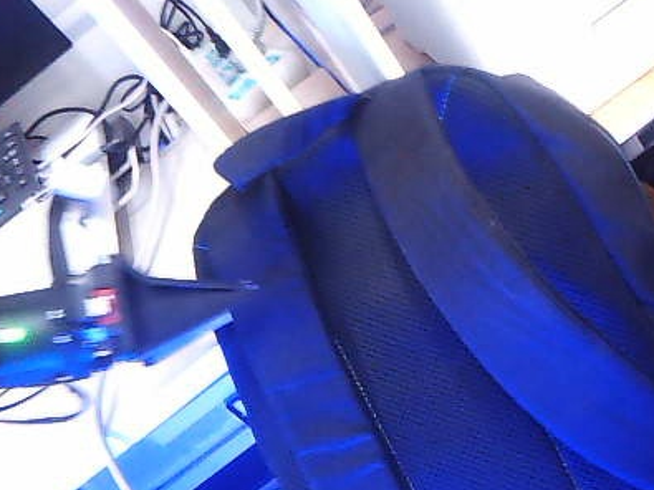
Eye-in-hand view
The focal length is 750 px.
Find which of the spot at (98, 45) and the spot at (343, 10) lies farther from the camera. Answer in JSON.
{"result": "spot at (98, 45)"}
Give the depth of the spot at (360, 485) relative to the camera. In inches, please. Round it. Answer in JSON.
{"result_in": 20}
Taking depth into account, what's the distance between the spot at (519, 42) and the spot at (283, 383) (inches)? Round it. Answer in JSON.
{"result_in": 12}
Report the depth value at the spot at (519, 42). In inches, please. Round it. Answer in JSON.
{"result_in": 22}
